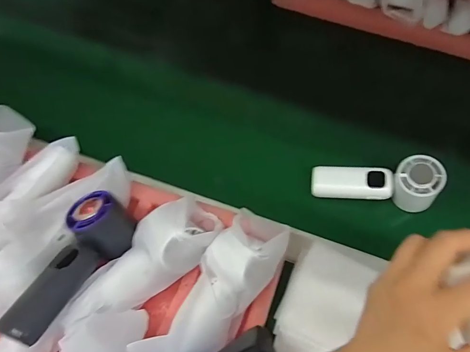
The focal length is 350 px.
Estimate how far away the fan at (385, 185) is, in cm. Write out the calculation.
Opposite edges: (311, 184), (446, 184)
True size ≈ 17.0 cm
Apparent size = 446 − 311 = 135 px
Depth = focal length × true size ÷ apparent size = 350 × 17.0 ÷ 135 = 44.1 cm
